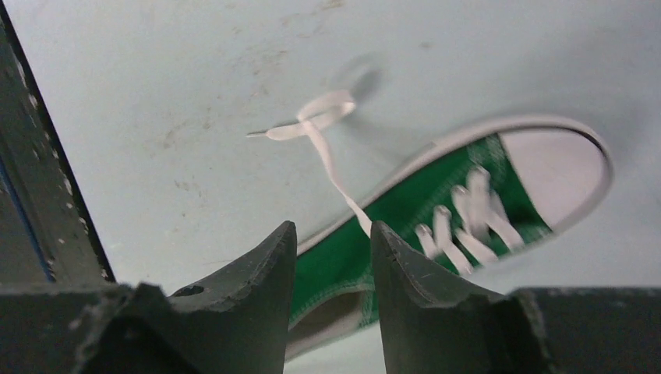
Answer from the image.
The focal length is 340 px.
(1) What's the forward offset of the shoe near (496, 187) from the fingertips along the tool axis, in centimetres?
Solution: 5.3 centimetres.
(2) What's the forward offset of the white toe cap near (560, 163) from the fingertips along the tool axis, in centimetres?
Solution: 6.3 centimetres.
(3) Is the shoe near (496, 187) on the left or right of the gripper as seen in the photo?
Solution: Right!
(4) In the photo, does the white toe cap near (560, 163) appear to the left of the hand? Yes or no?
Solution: no
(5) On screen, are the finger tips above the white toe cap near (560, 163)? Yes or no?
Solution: No.
